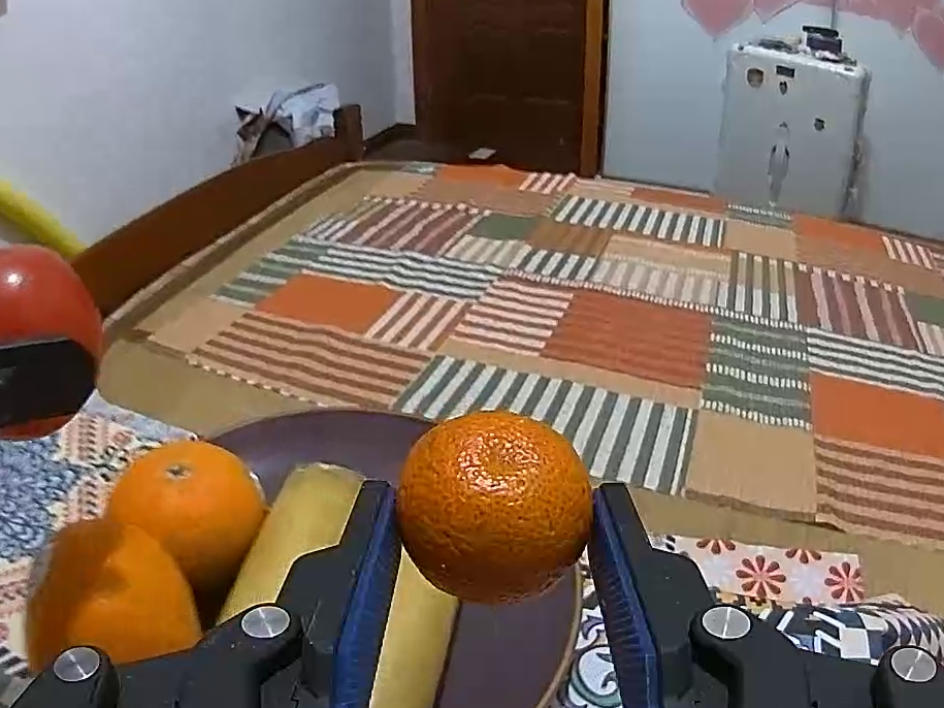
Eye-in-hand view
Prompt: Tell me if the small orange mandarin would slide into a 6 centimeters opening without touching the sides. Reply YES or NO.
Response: YES

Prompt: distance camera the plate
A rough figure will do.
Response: About 18 centimeters

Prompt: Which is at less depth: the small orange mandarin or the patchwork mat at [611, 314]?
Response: The small orange mandarin

